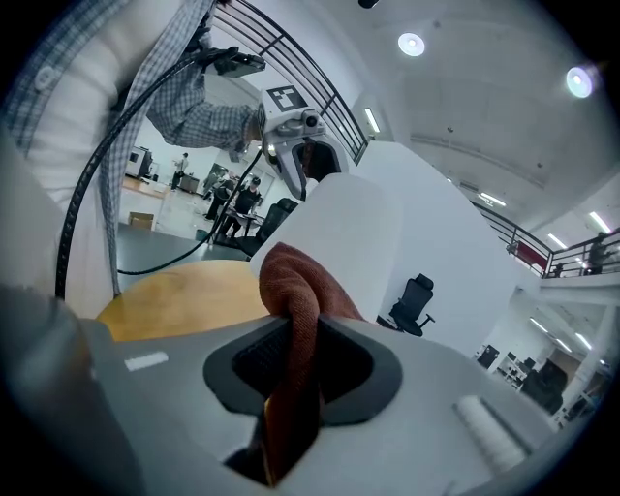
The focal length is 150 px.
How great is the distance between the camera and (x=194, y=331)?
225mm

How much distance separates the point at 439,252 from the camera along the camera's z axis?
191.5cm

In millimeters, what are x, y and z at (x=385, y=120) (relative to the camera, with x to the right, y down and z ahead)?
(2459, -3931, 3514)

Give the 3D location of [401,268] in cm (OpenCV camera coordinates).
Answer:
(157.3, 41.9, 219.7)

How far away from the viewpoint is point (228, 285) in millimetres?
416

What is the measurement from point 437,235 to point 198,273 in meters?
2.960

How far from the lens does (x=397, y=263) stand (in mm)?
2252

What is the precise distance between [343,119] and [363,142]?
0.889 meters

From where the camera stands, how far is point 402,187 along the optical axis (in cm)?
244.7

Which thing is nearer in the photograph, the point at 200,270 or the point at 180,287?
the point at 180,287

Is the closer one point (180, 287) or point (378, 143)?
point (180, 287)

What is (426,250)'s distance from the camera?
203.4 centimetres

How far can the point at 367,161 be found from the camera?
10.122ft

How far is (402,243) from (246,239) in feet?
8.064

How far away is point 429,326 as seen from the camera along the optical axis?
1751 mm

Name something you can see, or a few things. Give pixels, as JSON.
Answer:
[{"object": "rust-brown cloth", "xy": [296, 281]}]

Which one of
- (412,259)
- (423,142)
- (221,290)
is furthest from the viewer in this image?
(423,142)

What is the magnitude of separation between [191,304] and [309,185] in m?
2.824
